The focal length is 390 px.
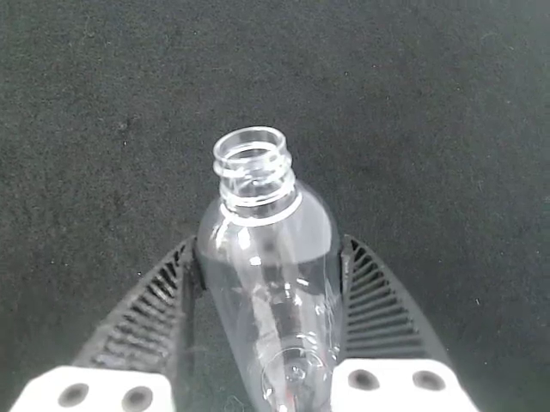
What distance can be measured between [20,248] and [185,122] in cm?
11.9

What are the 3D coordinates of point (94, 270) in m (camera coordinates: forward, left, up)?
(0.221, 0.100, -0.039)

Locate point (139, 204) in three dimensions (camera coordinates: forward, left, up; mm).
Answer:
(229, 77, -2)

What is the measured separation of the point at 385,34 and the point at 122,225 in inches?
8.03

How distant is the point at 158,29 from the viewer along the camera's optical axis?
0.253m

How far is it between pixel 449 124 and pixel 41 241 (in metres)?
0.252

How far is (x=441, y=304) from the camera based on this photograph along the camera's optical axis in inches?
8.71

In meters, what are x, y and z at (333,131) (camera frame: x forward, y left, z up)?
(0.241, -0.039, 0.043)

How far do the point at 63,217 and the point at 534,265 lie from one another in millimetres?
274

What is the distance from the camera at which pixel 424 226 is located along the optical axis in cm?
23.0

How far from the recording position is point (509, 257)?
22.7 centimetres

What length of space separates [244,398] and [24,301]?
13.2 cm

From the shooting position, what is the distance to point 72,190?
9.05 inches

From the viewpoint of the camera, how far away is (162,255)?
0.224 meters

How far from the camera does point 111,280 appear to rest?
220 mm

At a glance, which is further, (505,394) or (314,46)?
(314,46)

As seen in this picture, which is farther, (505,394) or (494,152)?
(494,152)

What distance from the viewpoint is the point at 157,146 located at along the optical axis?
0.777ft

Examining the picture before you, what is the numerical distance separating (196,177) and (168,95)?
0.184 ft

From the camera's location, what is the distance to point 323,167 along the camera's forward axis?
0.236 metres
